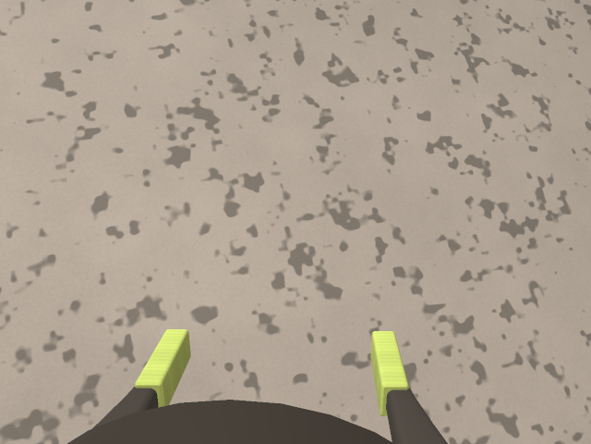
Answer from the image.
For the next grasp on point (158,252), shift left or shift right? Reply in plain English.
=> I'd say left.
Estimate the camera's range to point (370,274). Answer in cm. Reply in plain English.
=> 14.6 centimetres from the camera.
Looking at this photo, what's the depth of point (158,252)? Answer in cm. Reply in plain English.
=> The depth is 13.6 centimetres.
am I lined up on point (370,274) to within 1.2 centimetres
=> nope
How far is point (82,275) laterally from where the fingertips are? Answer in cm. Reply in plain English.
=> Should be 5.6 centimetres to the left.
